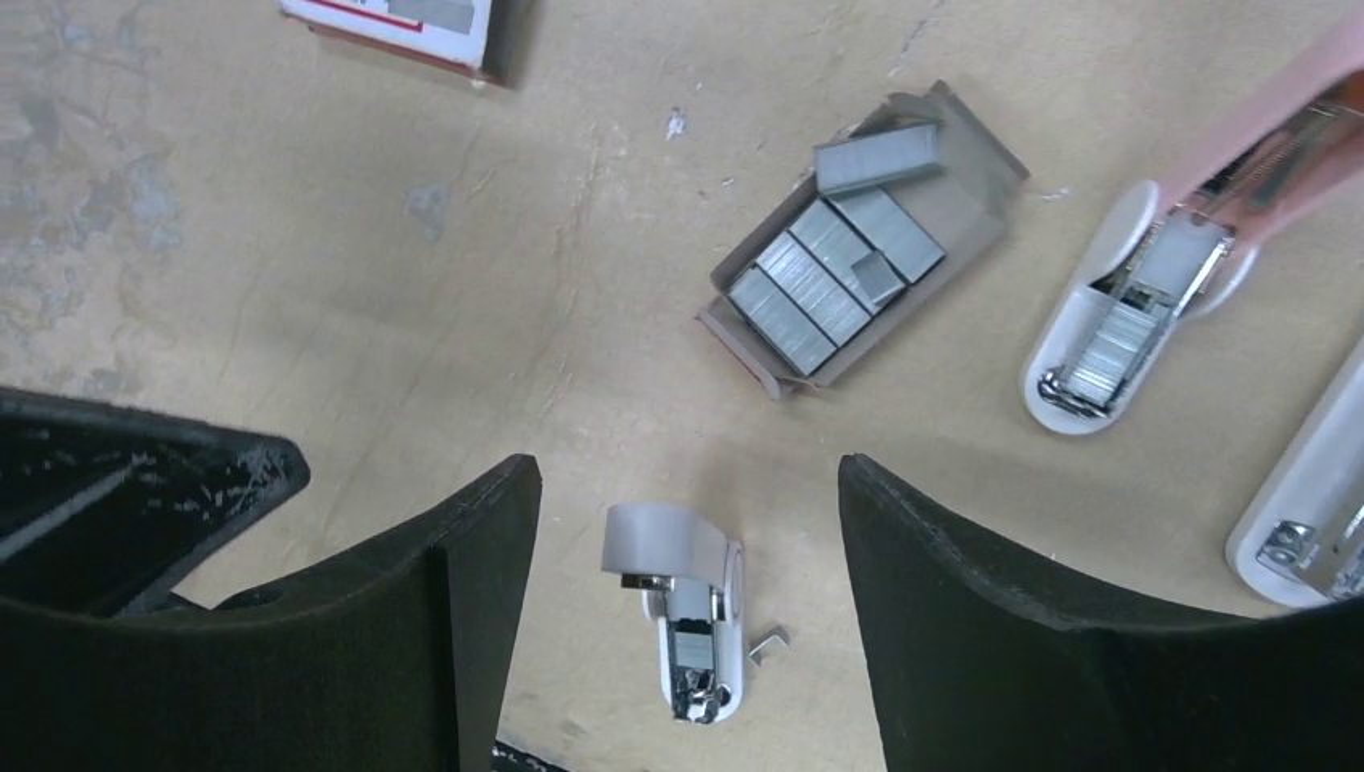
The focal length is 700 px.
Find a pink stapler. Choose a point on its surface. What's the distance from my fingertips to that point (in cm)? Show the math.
Where the fingertips would meet: at (687, 468), depth ≈ 15.0 cm
Pink stapler: at (1186, 229), depth ≈ 16.3 cm
Forward = object depth − fingertip depth = 16.3 − 15.0 = 1.3 cm
Right of the fingertips ≈ 11.7 cm
Down from the fingertips ≈ -5.5 cm
Straight-line distance = √(forward² + right² + down²) = √(1.3² + 11.7² + (-5.5)²) = 13.0 cm
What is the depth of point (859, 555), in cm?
12.9
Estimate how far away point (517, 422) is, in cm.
23.3
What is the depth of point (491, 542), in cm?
11.3
